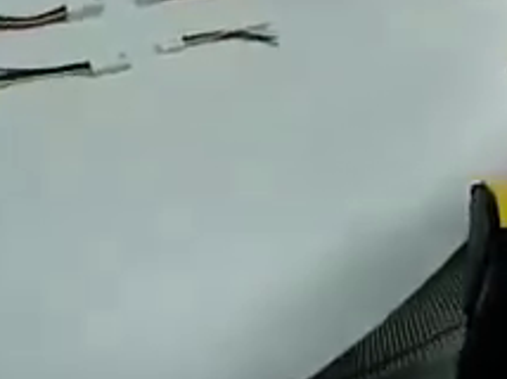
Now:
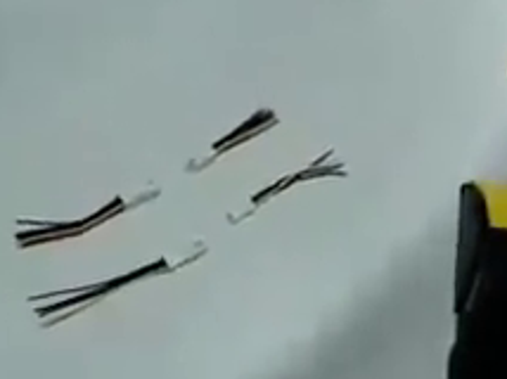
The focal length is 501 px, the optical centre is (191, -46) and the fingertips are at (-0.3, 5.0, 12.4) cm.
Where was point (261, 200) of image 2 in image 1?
[192, 42]
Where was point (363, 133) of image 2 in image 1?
[307, 18]
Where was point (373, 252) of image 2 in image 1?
[288, 111]
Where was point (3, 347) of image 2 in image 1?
out of view
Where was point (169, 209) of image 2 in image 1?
[106, 27]
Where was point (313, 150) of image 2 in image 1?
[253, 18]
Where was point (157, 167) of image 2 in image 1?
out of view
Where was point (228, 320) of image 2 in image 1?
[133, 128]
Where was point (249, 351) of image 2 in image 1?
[145, 160]
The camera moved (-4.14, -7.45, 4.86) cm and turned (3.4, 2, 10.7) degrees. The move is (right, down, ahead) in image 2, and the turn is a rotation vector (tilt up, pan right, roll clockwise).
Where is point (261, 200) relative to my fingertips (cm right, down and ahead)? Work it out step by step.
Match in image 1: (192, 42)
Lens distortion: too large to triangulate
Depth by eye ≈ 28.6 cm
Right of the camera ≈ 4.4 cm
Down from the camera ≈ 15.4 cm
Offset = (right, down, depth) − fingertips = (4.4, 15.4, 28.6) − (-0.3, 5.0, 12.4) = (4.7, 10.4, 16.2) cm
Between the fingers? no
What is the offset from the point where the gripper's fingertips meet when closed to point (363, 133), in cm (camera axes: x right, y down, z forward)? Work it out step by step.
Match in image 1: (307, 18)
Lens distortion: too large to triangulate
Depth by eye ≈ 34.2 cm
Right of the camera ≈ 12.9 cm
Down from the camera ≈ 13.4 cm
Offset = (right, down, depth) − fingertips = (12.9, 13.4, 34.2) − (-0.3, 5.0, 12.4) = (13.2, 8.4, 21.8) cm
Between the fingers? no
